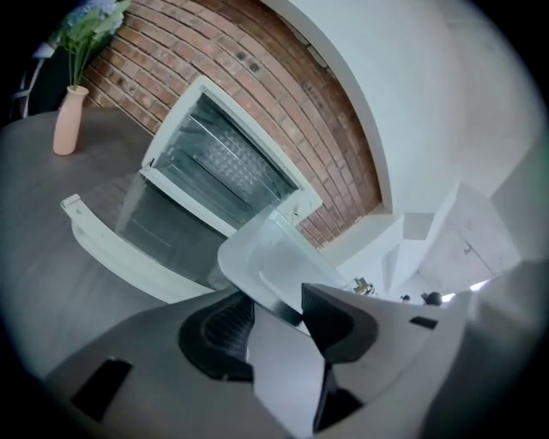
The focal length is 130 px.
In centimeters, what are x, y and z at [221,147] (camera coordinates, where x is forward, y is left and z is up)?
(43.5, 20.8, 28.3)

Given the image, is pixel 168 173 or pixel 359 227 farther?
pixel 359 227

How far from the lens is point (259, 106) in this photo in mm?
389

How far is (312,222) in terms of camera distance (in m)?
0.787

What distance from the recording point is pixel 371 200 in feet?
2.569

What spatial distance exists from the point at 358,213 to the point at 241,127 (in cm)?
90.2

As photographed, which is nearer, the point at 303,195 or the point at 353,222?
the point at 303,195

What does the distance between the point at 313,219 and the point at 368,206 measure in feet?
1.461

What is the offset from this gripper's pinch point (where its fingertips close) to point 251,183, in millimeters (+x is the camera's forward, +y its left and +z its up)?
(432, 113, 217)

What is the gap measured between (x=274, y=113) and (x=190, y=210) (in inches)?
18.06

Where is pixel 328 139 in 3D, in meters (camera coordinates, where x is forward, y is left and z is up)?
(0.508, -0.236, 0.375)

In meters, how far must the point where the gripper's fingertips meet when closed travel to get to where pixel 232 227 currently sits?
0.293

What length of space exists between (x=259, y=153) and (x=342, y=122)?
0.413m

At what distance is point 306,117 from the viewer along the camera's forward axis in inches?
17.38

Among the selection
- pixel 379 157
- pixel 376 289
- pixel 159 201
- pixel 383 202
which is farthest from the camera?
pixel 376 289

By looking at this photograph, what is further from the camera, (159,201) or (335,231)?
(335,231)

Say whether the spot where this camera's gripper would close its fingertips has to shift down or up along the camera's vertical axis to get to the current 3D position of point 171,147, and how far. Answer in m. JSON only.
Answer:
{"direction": "up", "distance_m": 0.241}

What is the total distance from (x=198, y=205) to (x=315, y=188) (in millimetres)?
546

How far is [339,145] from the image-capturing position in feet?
1.746

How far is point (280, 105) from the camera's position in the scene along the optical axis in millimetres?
399

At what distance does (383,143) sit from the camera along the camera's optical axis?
0.416 metres

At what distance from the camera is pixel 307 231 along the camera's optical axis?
828 mm

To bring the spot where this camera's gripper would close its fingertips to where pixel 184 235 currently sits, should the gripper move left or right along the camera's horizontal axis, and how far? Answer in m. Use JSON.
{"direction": "left", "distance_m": 0.221}

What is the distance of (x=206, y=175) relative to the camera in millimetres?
421

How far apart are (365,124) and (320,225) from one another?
60.6 cm

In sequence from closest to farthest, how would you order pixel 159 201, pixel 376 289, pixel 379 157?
pixel 159 201 < pixel 379 157 < pixel 376 289

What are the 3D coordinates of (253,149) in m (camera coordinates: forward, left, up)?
(0.464, 0.089, 0.282)
